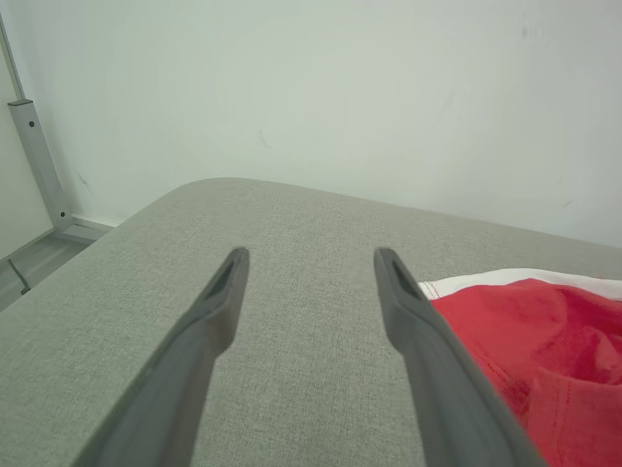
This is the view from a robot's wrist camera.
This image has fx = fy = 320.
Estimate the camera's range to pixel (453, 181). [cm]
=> 55.7
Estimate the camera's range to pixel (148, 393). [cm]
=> 6.0
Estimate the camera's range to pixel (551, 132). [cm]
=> 48.8
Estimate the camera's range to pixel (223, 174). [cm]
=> 63.8
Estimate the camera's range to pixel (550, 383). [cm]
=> 16.4
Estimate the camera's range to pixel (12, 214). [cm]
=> 62.4
